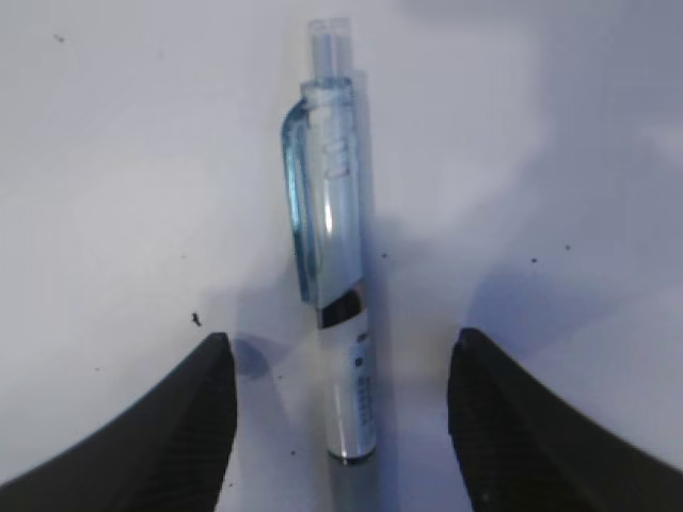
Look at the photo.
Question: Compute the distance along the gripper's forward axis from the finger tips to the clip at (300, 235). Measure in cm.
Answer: 0.6

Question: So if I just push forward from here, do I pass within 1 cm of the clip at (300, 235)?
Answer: no

